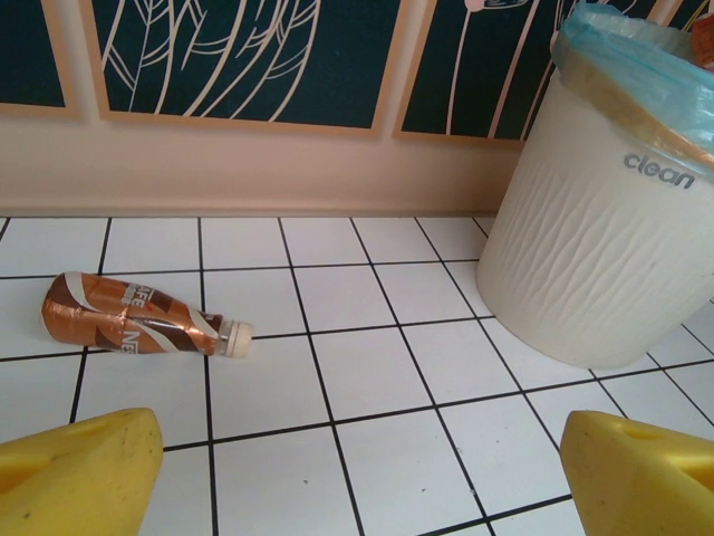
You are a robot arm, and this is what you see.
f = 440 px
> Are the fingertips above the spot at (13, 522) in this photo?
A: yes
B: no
A
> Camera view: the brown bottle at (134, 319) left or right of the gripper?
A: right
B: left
B
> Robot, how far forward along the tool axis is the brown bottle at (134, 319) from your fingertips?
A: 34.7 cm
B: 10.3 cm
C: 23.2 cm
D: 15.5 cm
C
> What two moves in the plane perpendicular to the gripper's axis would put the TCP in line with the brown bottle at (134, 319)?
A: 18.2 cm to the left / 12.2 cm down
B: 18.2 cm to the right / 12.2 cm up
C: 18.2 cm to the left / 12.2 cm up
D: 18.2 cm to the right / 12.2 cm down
A
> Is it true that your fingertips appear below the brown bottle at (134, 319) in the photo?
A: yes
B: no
A
